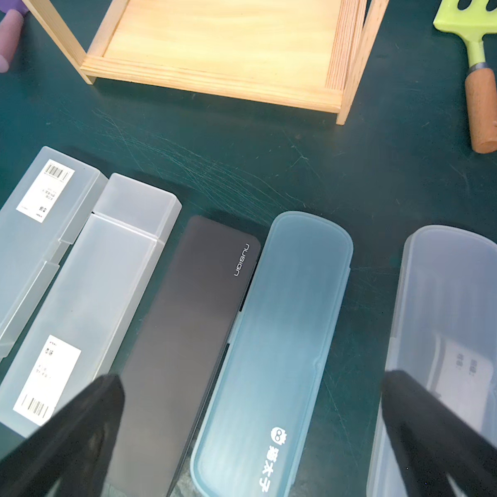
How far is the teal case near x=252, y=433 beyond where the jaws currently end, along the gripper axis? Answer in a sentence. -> Looking down the gripper's axis, the fingertips are behind the teal case by 2.5 in.
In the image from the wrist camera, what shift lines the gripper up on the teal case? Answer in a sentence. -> Aligning the claw with the teal case in the end effector's frame takes 0.2 in right and 5.1 in down.
